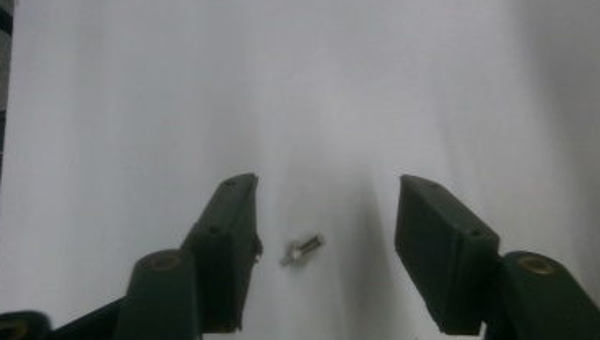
What's the spatial distance between the small silver screw seen at column 301, row 249 and the spot at column 252, row 15?
96mm
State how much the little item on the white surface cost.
I can't tell its price from the photo.
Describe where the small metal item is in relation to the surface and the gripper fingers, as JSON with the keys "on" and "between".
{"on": "white surface", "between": "two dark gripper fingers"}
In this picture, how far from the camera is the spot at column 460, row 156?
129mm
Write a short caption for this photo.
A small metal piece lies on a white surface between two dark gripper fingers.
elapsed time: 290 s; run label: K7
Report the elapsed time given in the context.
The elapsed time is 290 s.
At what distance from the camera does the small silver screw seen at column 301, row 249 appear?
122mm
